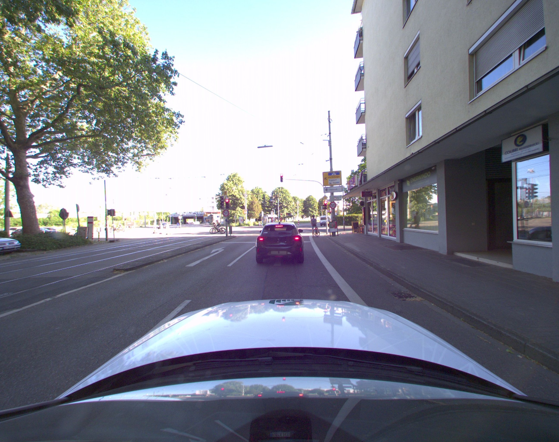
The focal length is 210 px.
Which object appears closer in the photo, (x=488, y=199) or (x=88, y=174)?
(x=488, y=199)

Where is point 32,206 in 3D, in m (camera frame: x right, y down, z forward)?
(-17.42, -0.90, 14.50)

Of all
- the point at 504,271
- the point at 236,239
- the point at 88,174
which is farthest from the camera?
the point at 88,174

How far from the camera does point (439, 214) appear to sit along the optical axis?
7.33m

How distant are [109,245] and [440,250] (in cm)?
2034

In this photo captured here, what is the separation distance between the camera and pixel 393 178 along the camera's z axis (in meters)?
10.2

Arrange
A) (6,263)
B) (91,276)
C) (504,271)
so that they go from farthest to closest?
(6,263) > (91,276) > (504,271)

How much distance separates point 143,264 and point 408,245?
10558 millimetres

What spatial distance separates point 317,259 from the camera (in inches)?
309

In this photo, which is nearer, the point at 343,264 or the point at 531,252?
the point at 531,252

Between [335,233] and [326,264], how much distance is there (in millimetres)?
14669

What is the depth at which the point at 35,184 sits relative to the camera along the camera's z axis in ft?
57.5

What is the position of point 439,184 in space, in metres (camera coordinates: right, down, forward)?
(5.45, -1.21, 7.31)

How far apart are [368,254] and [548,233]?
178 inches

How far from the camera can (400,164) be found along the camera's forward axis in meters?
7.53

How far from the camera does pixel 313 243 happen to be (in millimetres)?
12988

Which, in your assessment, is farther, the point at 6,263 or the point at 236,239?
the point at 236,239

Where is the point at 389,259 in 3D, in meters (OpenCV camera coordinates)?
(3.46, 1.29, 6.79)

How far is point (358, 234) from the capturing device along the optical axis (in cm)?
1632

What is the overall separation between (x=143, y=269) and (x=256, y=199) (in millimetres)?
59166

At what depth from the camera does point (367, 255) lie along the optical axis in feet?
25.5

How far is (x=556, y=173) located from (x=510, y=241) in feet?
5.65

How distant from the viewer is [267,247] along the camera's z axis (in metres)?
7.06
